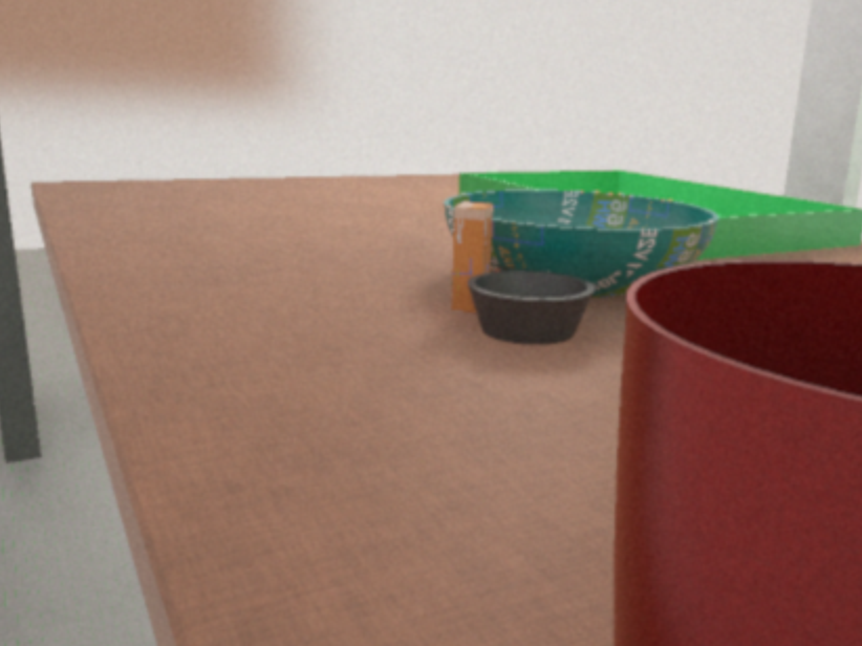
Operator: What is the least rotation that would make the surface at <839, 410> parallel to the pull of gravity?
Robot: 0 deg
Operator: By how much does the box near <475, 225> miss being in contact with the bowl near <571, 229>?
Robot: 0.6 cm
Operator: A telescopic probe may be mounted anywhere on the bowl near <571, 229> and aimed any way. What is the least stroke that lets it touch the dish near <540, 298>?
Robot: 1.2 cm
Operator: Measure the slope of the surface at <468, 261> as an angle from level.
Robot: 90 deg
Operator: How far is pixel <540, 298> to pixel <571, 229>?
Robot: 7.0 cm
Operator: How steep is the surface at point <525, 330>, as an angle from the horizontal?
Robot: 71 deg
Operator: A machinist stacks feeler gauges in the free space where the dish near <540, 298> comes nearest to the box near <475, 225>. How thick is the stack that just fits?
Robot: 0.6 cm
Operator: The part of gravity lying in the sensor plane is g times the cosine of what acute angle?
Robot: 16 deg
